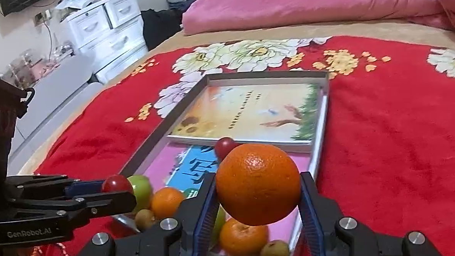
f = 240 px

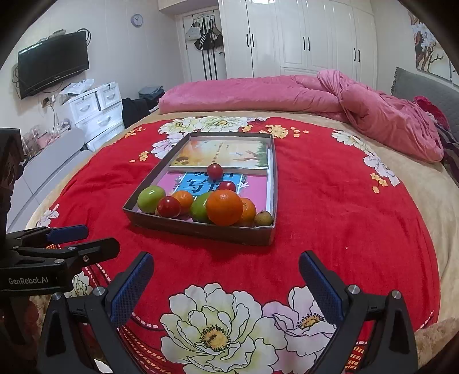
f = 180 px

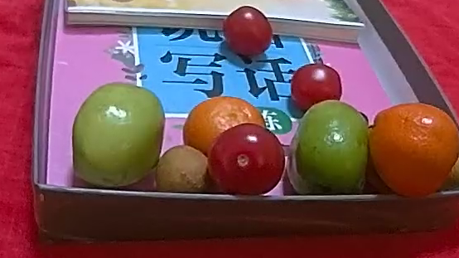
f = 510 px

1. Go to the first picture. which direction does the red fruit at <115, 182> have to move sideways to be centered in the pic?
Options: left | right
right
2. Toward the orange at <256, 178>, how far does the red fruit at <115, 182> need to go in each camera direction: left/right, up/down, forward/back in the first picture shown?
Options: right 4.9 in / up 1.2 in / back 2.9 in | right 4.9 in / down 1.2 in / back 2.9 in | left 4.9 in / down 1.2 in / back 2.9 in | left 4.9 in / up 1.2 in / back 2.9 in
right 4.9 in / up 1.2 in / back 2.9 in
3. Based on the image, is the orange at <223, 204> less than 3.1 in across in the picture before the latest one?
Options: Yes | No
Yes
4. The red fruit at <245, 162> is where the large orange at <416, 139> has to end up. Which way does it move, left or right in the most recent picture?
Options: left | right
left
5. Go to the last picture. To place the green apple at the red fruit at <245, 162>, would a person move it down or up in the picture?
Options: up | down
down
